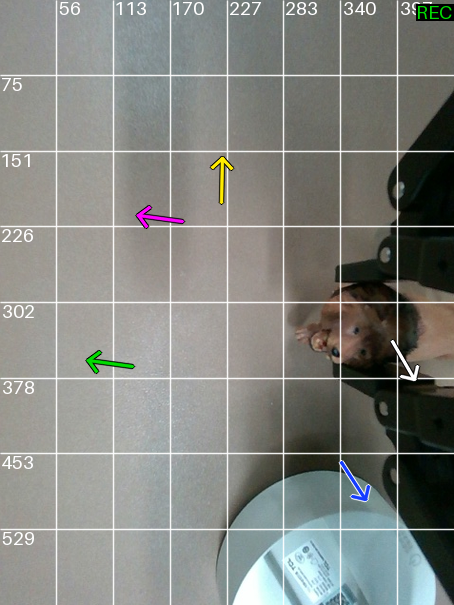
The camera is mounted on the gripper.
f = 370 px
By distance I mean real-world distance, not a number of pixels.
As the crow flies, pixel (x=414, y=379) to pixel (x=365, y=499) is 11.1 cm.
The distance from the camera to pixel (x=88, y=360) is 19.0 cm.
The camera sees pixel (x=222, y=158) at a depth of 18.9 cm.
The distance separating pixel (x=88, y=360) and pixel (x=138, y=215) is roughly 7.8 cm.
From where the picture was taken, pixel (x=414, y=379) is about 12.6 cm away.
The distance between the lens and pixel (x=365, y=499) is 20.0 cm.
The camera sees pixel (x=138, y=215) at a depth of 18.5 cm.
